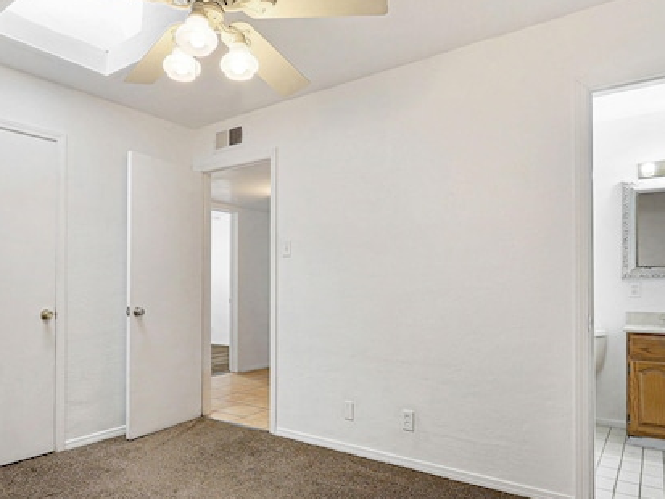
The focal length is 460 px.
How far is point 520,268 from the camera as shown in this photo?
2551mm

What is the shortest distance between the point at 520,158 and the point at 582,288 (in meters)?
0.72

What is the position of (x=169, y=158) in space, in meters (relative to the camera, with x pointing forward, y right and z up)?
(3.62, -1.32, 0.73)

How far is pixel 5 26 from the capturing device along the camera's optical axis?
2.28m

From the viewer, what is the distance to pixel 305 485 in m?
2.44

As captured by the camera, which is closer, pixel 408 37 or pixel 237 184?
pixel 408 37

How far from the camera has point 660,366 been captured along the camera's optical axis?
11.4 ft

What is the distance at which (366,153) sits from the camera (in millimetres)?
3042

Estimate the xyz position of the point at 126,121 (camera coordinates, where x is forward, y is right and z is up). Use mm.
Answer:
(3291, -1525, 938)

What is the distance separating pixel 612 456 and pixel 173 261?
131 inches

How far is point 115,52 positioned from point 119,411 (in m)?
2.40

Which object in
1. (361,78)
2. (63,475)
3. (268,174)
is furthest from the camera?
(268,174)

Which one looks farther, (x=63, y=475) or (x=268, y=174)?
(x=268, y=174)

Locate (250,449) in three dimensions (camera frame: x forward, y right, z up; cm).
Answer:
(292, -55, -133)

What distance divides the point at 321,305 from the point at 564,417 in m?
1.48

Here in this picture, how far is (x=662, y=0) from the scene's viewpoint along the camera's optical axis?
2.33m

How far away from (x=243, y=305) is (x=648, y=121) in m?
4.34

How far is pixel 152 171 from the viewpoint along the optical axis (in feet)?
10.7

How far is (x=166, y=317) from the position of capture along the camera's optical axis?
10.8ft

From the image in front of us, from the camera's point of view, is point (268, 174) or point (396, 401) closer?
point (396, 401)

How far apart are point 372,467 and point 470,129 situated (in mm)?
2017

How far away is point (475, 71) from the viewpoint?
107 inches

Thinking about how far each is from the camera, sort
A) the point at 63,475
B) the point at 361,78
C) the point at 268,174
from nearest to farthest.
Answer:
the point at 63,475
the point at 361,78
the point at 268,174
